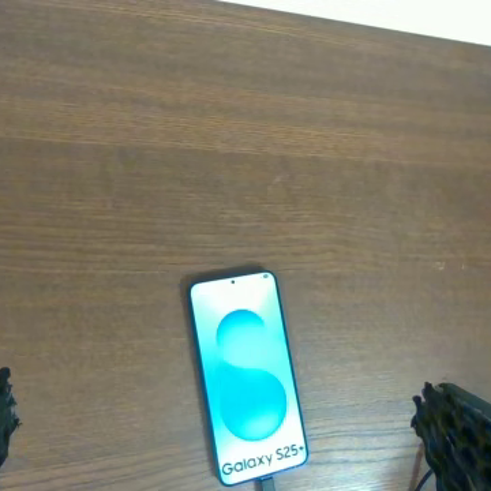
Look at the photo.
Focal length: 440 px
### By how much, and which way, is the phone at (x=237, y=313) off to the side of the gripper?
right: 1.1 cm

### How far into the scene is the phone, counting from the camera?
35.7 cm

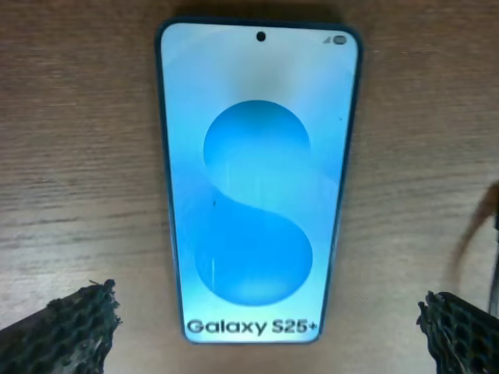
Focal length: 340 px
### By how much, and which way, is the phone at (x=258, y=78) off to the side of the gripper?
left: 0.6 cm

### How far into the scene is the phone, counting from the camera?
12.5 cm

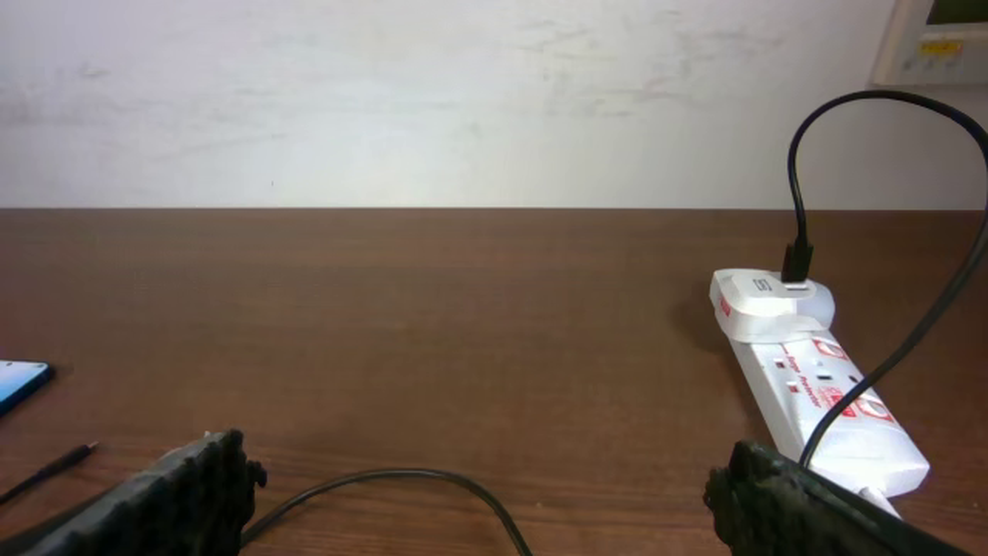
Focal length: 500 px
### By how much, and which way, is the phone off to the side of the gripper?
left: 34.7 cm

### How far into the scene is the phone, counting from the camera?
37.0 cm

